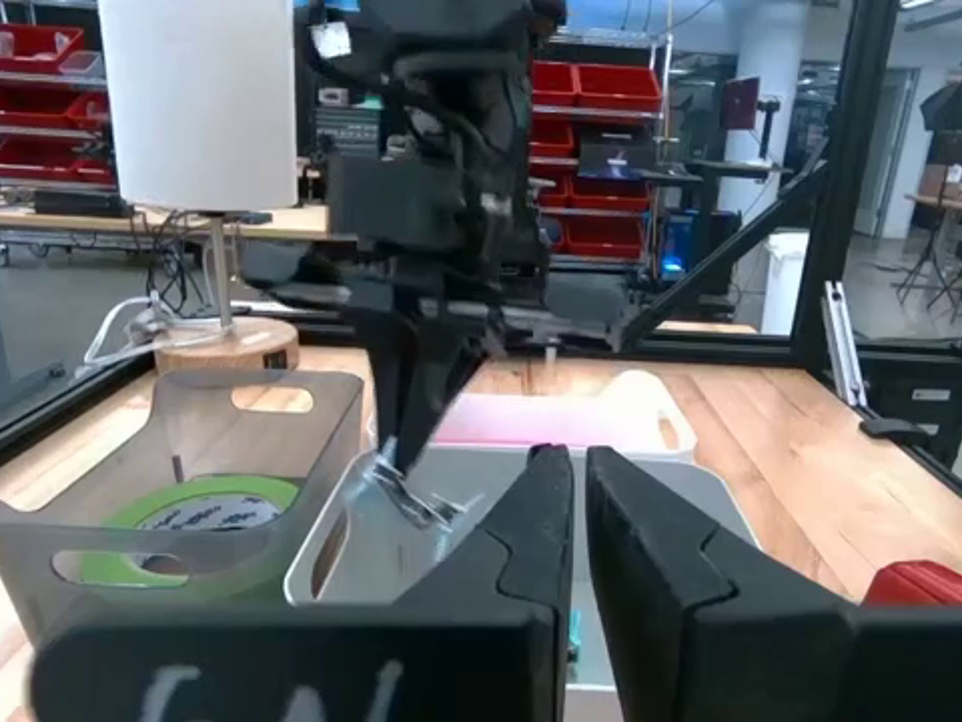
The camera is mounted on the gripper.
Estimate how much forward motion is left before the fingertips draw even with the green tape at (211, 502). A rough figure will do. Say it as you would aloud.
Twenty-four centimetres
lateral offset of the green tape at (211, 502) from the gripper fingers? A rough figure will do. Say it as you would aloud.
Twenty centimetres to the left
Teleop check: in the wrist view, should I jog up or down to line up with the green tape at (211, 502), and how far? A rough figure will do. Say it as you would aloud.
Fifteen centimetres down
